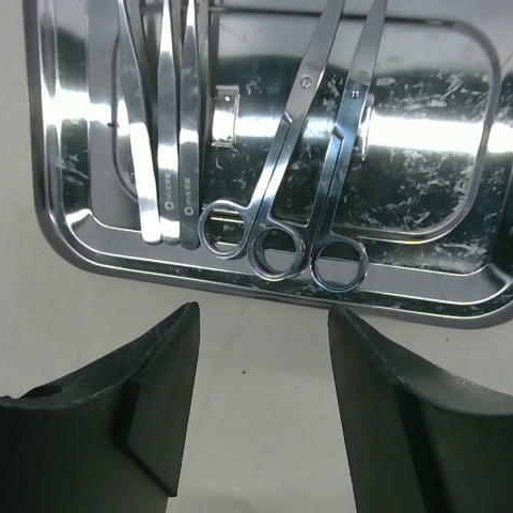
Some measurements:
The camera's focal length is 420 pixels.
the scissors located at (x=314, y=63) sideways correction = 0.022 meters to the right
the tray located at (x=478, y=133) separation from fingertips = 0.122 meters
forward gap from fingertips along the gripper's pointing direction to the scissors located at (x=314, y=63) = 0.101 meters
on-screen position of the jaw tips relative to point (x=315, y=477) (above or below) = above
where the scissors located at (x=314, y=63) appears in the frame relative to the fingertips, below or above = above
